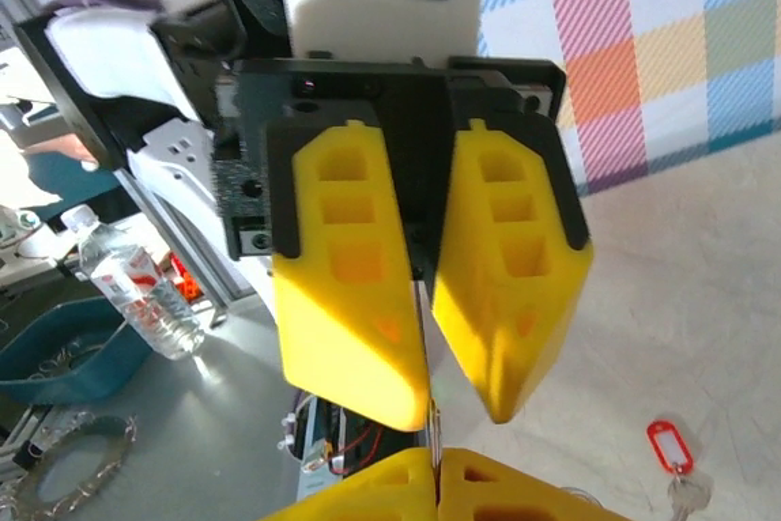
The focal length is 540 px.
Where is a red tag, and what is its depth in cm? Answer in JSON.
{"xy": [672, 453], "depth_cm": 39.8}
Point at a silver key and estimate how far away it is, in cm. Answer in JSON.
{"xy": [690, 495], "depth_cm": 37.2}
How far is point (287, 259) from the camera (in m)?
0.100
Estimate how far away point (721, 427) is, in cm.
40.4
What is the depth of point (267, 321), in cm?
73.0
